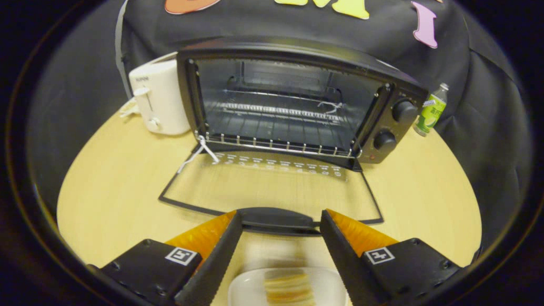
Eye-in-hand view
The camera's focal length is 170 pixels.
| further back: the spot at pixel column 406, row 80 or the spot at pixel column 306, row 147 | the spot at pixel column 306, row 147 |
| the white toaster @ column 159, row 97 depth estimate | 0.226 meters |
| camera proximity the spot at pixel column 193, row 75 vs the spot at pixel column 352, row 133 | the spot at pixel column 193, row 75 |
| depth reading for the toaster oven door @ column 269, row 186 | 0.244 meters |
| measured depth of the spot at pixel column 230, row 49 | 0.143 meters |
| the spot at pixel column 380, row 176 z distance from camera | 0.267 meters |
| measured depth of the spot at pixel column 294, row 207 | 0.219 meters |
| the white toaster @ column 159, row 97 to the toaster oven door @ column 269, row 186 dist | 0.243 meters |
